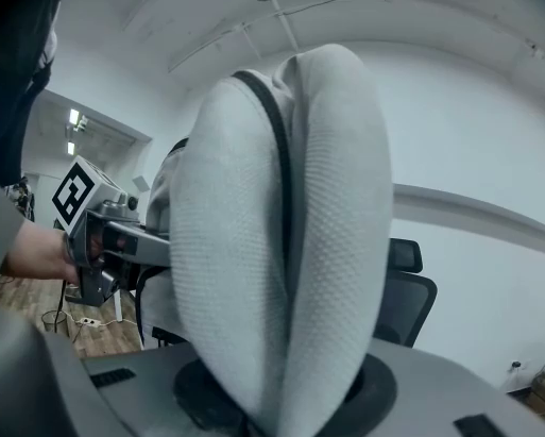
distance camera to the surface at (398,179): 662 mm
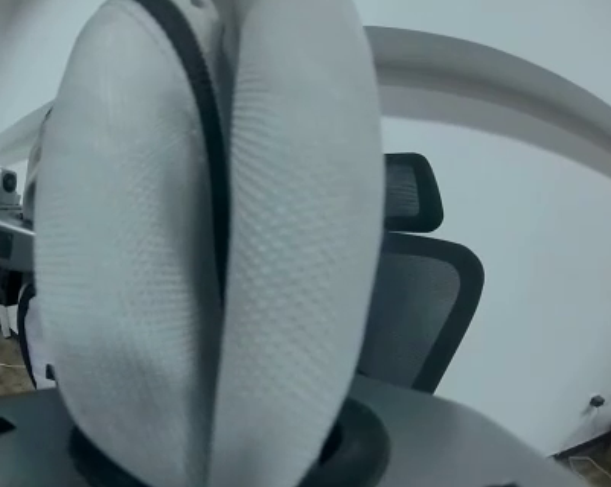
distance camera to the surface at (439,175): 568 mm
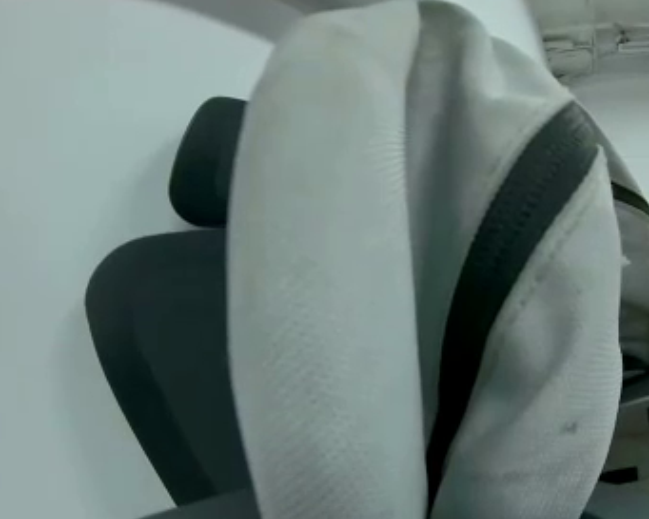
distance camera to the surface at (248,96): 394 mm
